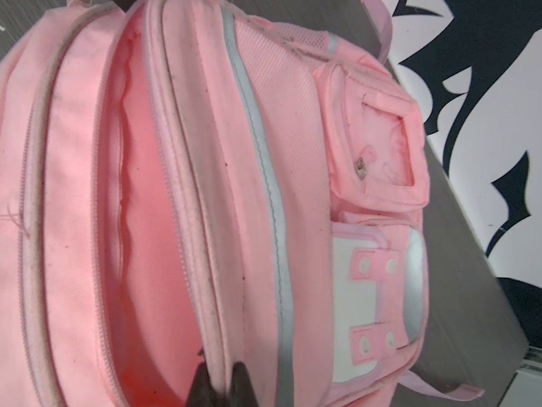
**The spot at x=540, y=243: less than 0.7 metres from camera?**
yes

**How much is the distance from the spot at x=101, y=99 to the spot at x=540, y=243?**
0.613 metres

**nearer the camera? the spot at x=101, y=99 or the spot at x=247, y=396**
the spot at x=247, y=396

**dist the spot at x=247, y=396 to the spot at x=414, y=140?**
0.273 metres

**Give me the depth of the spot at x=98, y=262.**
0.088 metres

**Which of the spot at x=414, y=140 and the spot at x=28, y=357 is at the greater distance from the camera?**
the spot at x=414, y=140

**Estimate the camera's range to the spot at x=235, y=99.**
0.113 metres

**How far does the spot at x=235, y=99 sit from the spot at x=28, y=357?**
0.111 metres

